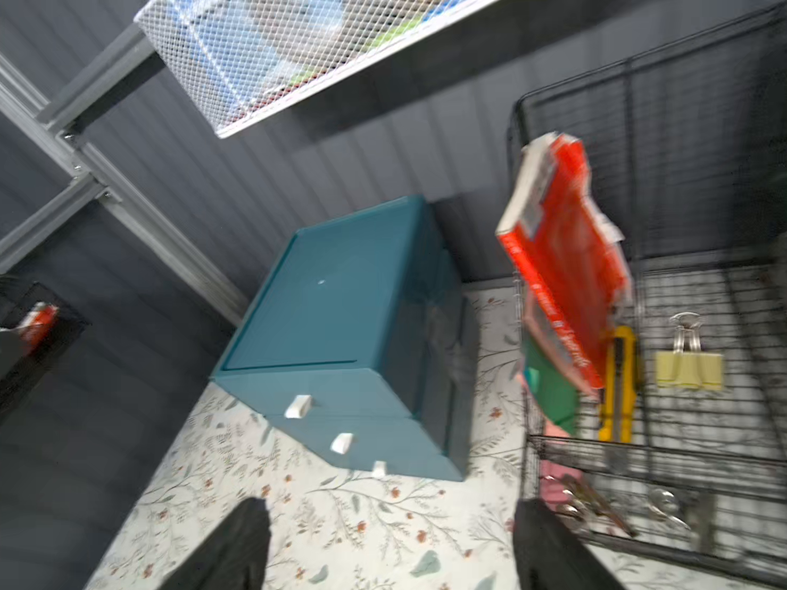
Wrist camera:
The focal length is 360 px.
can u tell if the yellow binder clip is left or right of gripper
Going by the photo, right.
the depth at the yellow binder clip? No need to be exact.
Roughly 15 in from the viewpoint.
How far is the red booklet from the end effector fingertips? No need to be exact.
11 in.
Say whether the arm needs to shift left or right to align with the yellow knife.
Confirmed: right.
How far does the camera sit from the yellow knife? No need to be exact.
The depth is 15 in.
